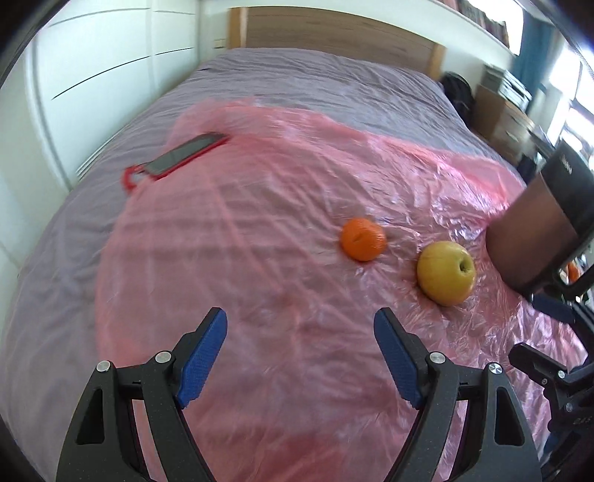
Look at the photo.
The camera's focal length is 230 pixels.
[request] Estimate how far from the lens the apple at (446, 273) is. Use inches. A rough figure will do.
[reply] 8in from the camera.
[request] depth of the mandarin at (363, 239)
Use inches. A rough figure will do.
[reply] 8in.
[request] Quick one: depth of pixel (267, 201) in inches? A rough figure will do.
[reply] Somewhere near 10in.
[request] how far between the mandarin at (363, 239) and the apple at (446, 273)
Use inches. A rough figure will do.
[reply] Estimated: 4in.
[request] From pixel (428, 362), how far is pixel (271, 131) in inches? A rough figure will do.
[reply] I'd say 13in.
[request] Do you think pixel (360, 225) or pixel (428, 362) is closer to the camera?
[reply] Pixel (428, 362) is the nearer one.
